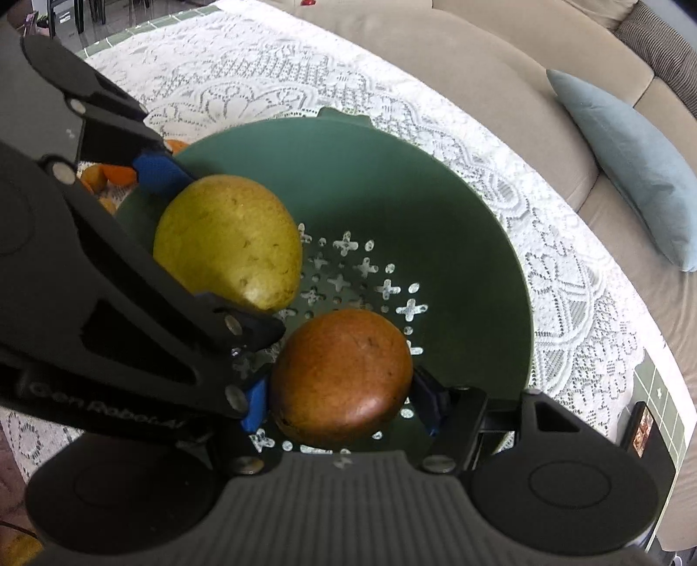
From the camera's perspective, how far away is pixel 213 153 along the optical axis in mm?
152

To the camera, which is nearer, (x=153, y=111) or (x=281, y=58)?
(x=153, y=111)

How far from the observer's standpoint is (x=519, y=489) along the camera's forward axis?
46 mm

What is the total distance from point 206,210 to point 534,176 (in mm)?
377

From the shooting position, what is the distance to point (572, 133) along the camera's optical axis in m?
0.43

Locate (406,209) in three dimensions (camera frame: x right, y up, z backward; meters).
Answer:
(0.037, 0.049, -0.185)

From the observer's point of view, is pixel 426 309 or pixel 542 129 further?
pixel 542 129

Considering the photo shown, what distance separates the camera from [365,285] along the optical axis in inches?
8.61

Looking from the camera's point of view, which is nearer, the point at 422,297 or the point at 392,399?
the point at 392,399

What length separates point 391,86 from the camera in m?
0.35

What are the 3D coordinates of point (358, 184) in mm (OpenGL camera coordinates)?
(9, 65, -188)

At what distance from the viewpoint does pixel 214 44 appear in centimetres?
35.5

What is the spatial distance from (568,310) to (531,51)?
37.33 inches

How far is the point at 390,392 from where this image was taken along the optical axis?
0.363 ft

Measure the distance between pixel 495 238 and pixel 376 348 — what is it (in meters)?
0.09

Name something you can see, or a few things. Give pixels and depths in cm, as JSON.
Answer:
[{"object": "yellow-green pear", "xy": [227, 243], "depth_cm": 10.7}, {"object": "reddish-brown pear", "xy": [342, 378], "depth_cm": 10.7}, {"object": "bowl", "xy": [435, 209], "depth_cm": 17.4}]

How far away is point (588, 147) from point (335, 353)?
62.5 cm

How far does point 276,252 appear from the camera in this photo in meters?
0.12
